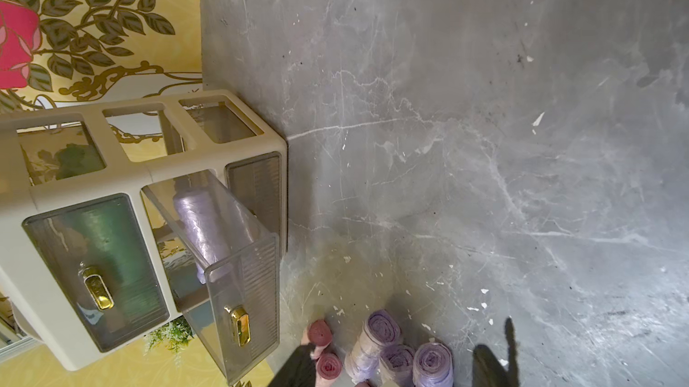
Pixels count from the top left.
how much further does the gripper need to advance to be level with the gold handle located at (93, 282)
A rough figure will do. 16 cm
how much left or right till im lined up with the gold handle located at (93, 282)
A rough figure will do. left 28 cm
